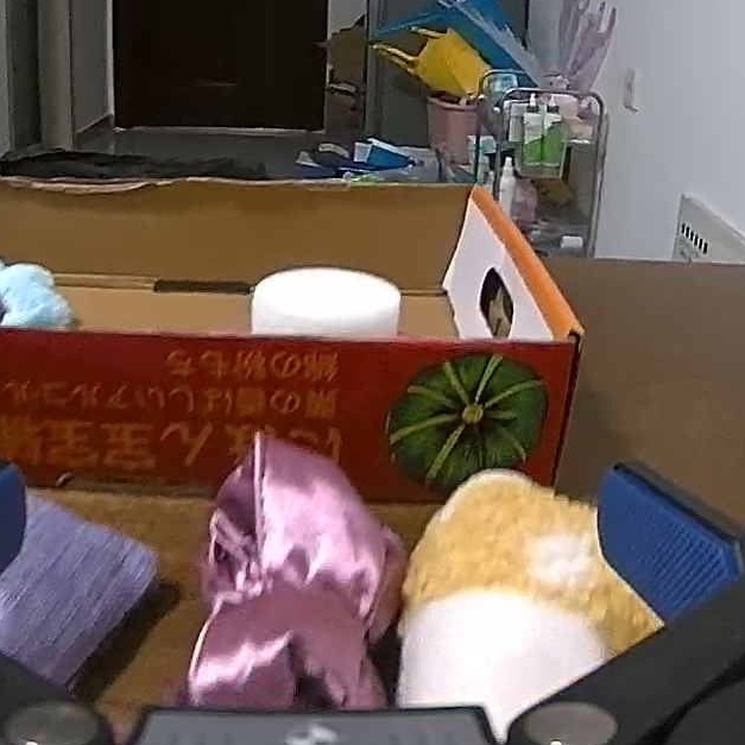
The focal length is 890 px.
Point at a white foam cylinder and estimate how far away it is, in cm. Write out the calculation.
Location: (322, 301)
Endpoints: (252, 300), (399, 305)
Span in the image = sqrt((399 - 252)^2 + (305 - 300)^2) = 147 px
Actual span: about 5.9 cm
Distance from the camera = focal length * actual span / span in the image = 890 * 5.9 / 147 = 35.7 cm
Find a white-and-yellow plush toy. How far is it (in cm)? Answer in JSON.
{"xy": [513, 595], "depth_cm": 20.4}
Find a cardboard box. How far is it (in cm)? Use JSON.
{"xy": [157, 391], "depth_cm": 31.1}
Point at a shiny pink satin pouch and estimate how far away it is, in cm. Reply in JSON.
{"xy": [309, 542], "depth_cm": 23.1}
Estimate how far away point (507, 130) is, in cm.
200.4
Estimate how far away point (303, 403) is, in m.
0.31
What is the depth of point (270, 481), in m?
0.25
